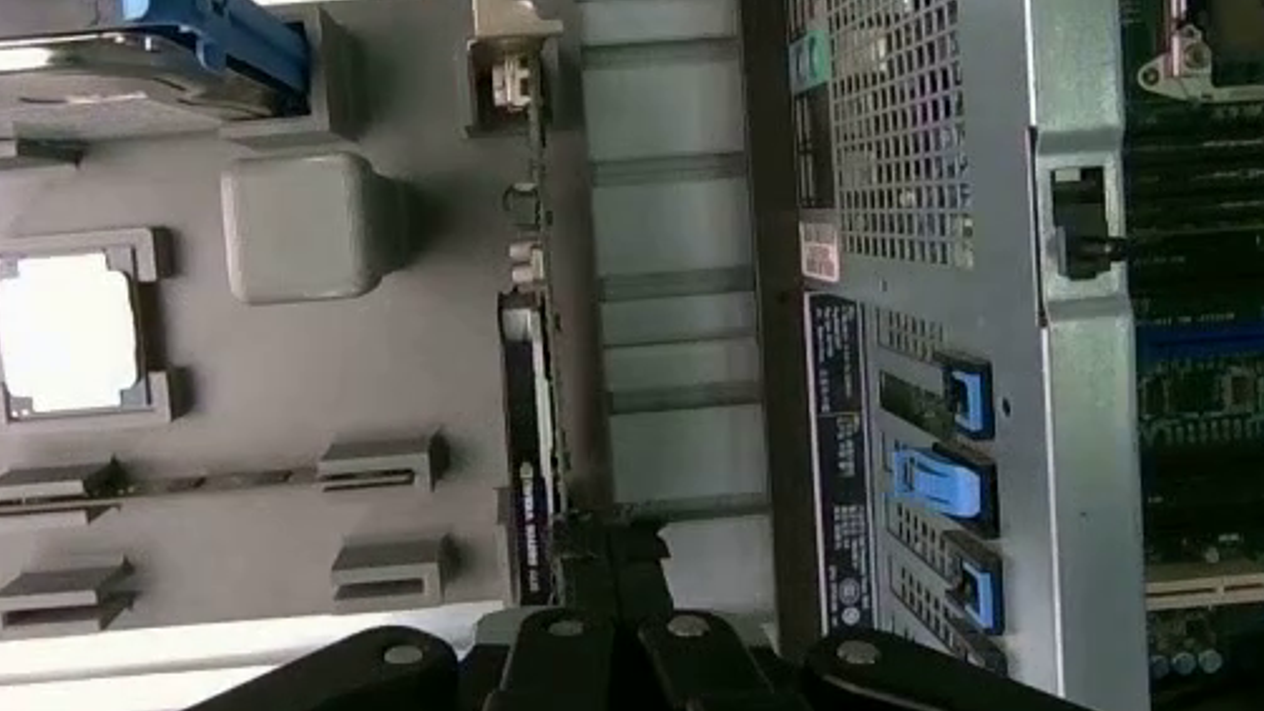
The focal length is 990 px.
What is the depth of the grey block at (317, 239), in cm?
19.5
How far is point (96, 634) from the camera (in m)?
0.347
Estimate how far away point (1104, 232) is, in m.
0.175
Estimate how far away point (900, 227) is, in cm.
24.2
